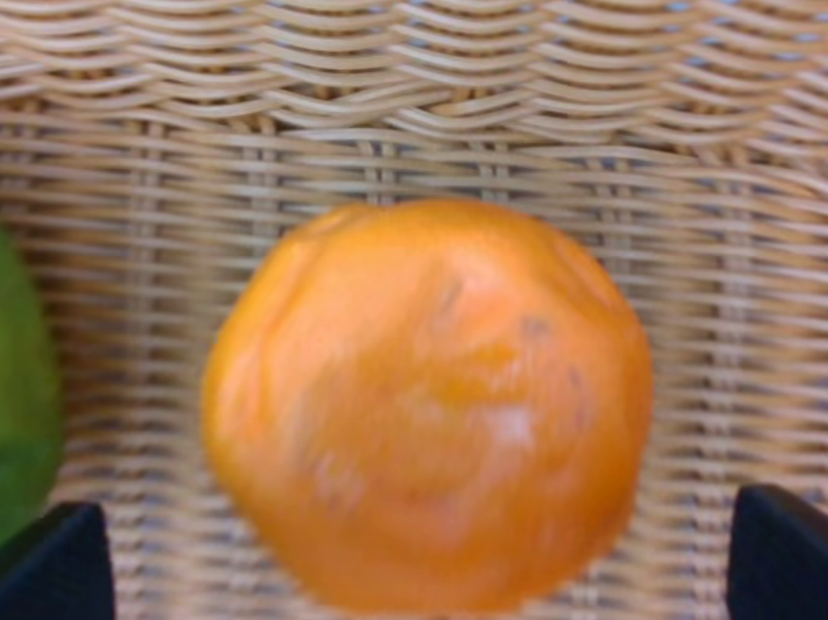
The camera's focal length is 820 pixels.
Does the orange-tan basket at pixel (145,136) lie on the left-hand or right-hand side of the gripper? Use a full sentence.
To line up with the orange-tan basket at pixel (145,136), the gripper must shift left.
